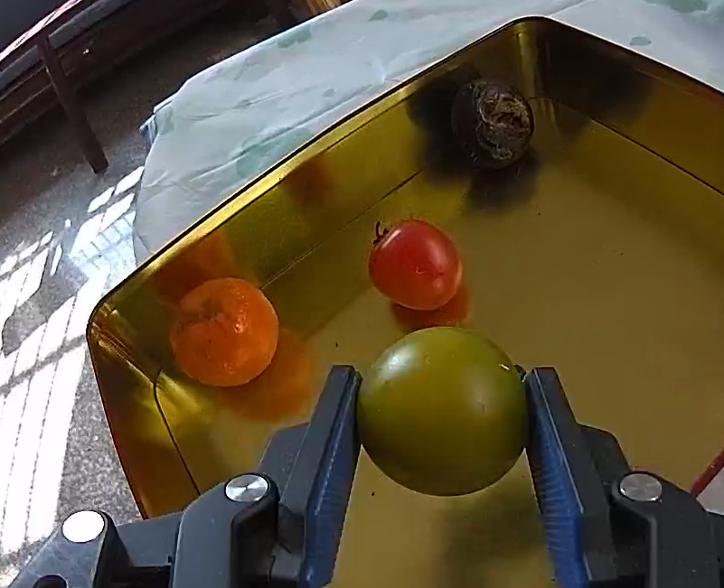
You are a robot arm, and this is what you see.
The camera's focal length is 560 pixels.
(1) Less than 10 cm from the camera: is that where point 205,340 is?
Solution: no
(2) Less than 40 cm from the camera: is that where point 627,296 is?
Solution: yes
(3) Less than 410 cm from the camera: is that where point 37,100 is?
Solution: yes
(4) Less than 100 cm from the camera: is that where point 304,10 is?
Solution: no
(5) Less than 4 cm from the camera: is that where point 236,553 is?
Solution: no
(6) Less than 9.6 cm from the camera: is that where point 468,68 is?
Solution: no
